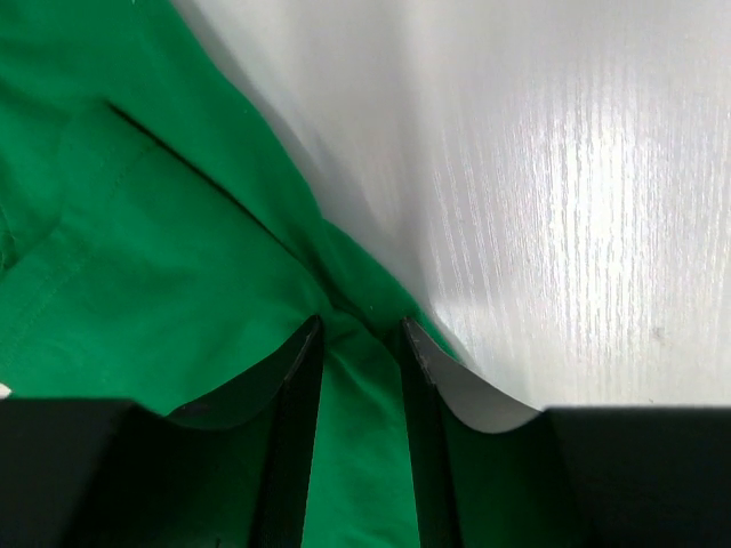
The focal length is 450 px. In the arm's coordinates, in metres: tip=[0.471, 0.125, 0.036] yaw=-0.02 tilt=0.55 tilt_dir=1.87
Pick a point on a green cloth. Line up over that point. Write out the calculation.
Green cloth: pixel (168, 246)
Where the gripper would land: (364, 314)
Error right in the picture ≈ -0.067 m
Error up in the picture ≈ 0.024 m
Picture right, in the arm's axes = (cos(yaw), sin(yaw)) = (cos(-0.02), sin(-0.02)) = (1.000, -0.020)
Picture up, in the arm's axes = (-sin(yaw), cos(yaw)) = (0.020, 1.000)
Move = error right * picture right + error up * picture up = -0.067 * (1.000, -0.020) + 0.024 * (0.020, 1.000) = (-0.067, 0.025) m
New position = tip + move = (0.471, 0.125) + (-0.067, 0.025) = (0.404, 0.150) m
Length of the move = sqrt((-0.067)^2 + 0.025^2) = 0.072 m
Lined up before moving (within 0.02 m)? 0.072 >= 0.02, so no
